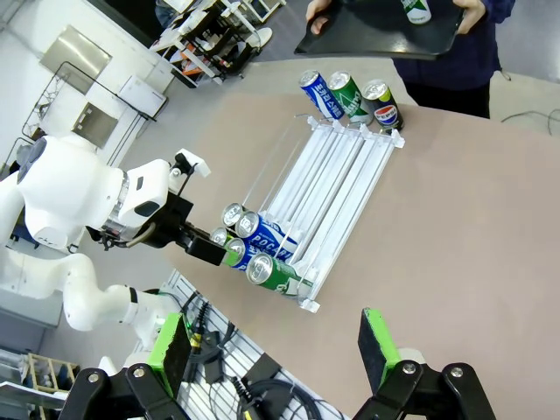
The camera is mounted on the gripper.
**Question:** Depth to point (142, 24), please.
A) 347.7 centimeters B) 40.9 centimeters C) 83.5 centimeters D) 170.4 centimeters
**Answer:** A

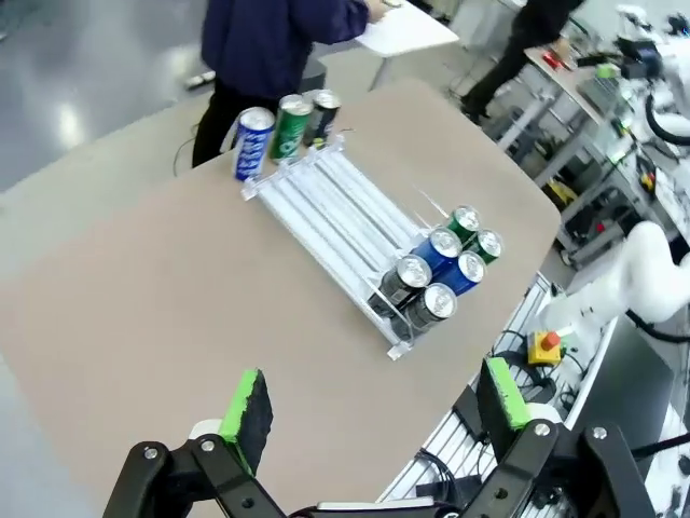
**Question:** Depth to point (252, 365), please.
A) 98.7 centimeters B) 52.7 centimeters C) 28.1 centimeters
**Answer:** B

